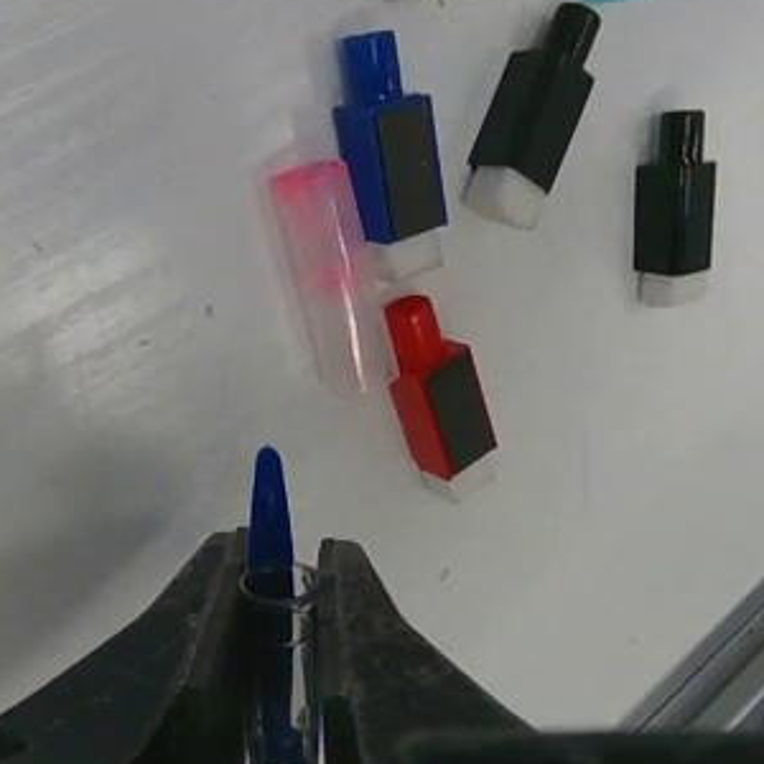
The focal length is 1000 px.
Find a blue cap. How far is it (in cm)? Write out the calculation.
Position in the image: (373, 72)
Endpoints: (366, 33), (376, 103)
Size in pixels = sqrt((376 - 366)^2 + (103 - 33)^2) = 71 px
Real size ≈ 1.1 cm
Distance = focal length * real size / size in pixels = 1000 * 1.1 / 71 = 15.5 cm
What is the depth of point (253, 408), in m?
0.172
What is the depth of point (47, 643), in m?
0.162
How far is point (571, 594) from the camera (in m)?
0.234
